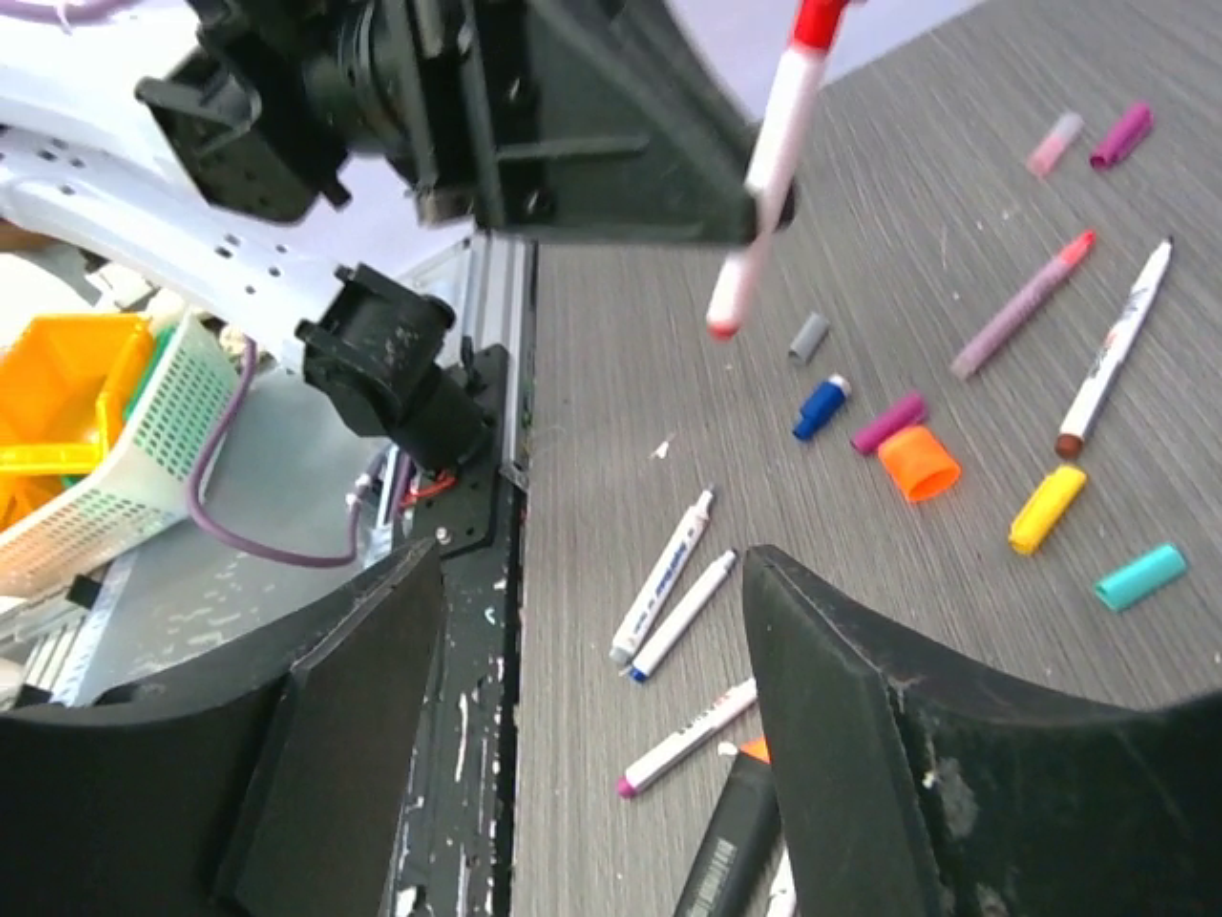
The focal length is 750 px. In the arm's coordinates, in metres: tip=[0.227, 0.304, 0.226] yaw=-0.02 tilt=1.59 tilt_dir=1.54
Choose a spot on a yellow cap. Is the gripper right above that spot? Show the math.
Yellow cap: pixel (1062, 486)
Going straight down, the gripper lands at: (843, 835)
Gap right in the image ≈ 0.124 m
Gap up in the image ≈ 0.118 m
Image right, in the arm's axes = (cos(yaw), sin(yaw)) = (cos(-0.02), sin(-0.02)) = (1.000, -0.020)
Image up, in the arm's axes = (-sin(yaw), cos(yaw)) = (0.020, 1.000)
Move = gap right × image right + gap up × image up = 0.124 × (1.000, -0.020) + 0.118 × (0.020, 1.000) = (0.126, 0.116) m
Target = tip + move = (0.227, 0.304) + (0.126, 0.116) = (0.353, 0.420) m
Distance to move = √(0.126² + 0.116²) = 0.171 m
Lined up (within 0.02 m)? 0.171 ≥ 0.02, so no
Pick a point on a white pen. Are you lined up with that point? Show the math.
White pen: pixel (663, 574)
Going straight down, the gripper lands at: (843, 835)
Gap right in the image ≈ -0.066 m
Gap up in the image ≈ 0.138 m
Image right, in the arm's axes = (cos(yaw), sin(yaw)) = (cos(-0.02), sin(-0.02)) = (1.000, -0.020)
Image up, in the arm's axes = (-sin(yaw), cos(yaw)) = (0.020, 1.000)
Move = gap right × image right + gap up × image up = -0.066 × (1.000, -0.020) + 0.138 × (0.020, 1.000) = (-0.063, 0.139) m
Target = tip + move = (0.227, 0.304) + (-0.063, 0.139) = (0.164, 0.443) m
Distance to move = √((-0.063)² + 0.139²) = 0.153 m
Lined up (within 0.02 m)? 0.153 ≥ 0.02, so no
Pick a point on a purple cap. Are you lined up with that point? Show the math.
Purple cap: pixel (905, 411)
Going straight down, the gripper lands at: (843, 835)
Gap right in the image ≈ 0.076 m
Gap up in the image ≈ 0.188 m
Image right, in the arm's axes = (cos(yaw), sin(yaw)) = (cos(-0.02), sin(-0.02)) = (1.000, -0.020)
Image up, in the arm's axes = (-sin(yaw), cos(yaw)) = (0.020, 1.000)
Move = gap right × image right + gap up × image up = 0.076 × (1.000, -0.020) + 0.188 × (0.020, 1.000) = (0.080, 0.186) m
Target = tip + move = (0.227, 0.304) + (0.080, 0.186) = (0.307, 0.490) m
Distance to move = √(0.080² + 0.186²) = 0.202 m
Lined up (within 0.02 m)? 0.202 ≥ 0.02, so no
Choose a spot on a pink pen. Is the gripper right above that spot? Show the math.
Pink pen: pixel (1062, 266)
Going straight down, the gripper lands at: (843, 835)
Gap right in the image ≈ 0.172 m
Gap up in the image ≈ 0.247 m
Image right, in the arm's axes = (cos(yaw), sin(yaw)) = (cos(-0.02), sin(-0.02)) = (1.000, -0.020)
Image up, in the arm's axes = (-sin(yaw), cos(yaw)) = (0.020, 1.000)
Move = gap right × image right + gap up × image up = 0.172 × (1.000, -0.020) + 0.247 × (0.020, 1.000) = (0.177, 0.244) m
Target = tip + move = (0.227, 0.304) + (0.177, 0.244) = (0.404, 0.548) m
Distance to move = √(0.177² + 0.244²) = 0.301 m
Lined up (within 0.02 m)? 0.301 ≥ 0.02, so no
